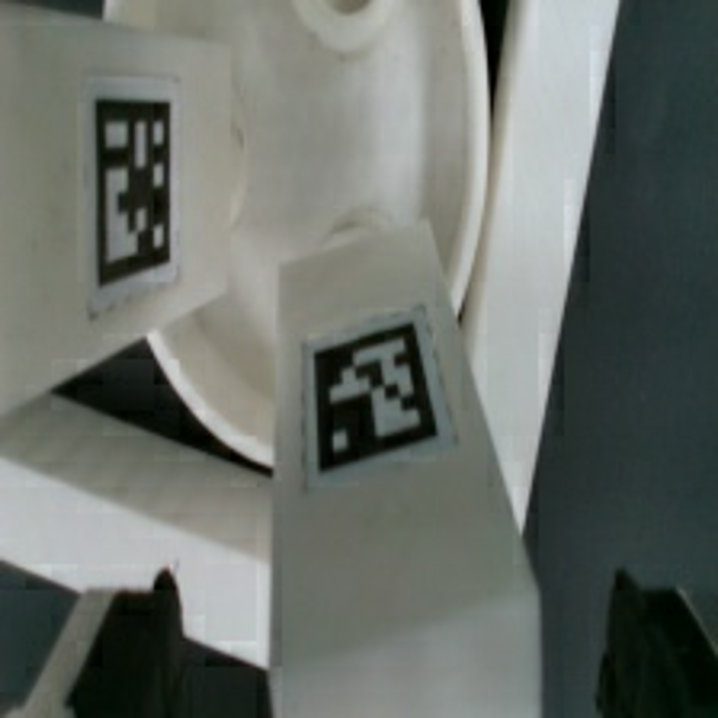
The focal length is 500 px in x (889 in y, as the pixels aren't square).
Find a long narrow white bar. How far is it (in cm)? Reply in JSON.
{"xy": [556, 56], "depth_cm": 12.4}
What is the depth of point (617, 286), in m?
0.159
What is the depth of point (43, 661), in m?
0.204
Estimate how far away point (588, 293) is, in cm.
16.1
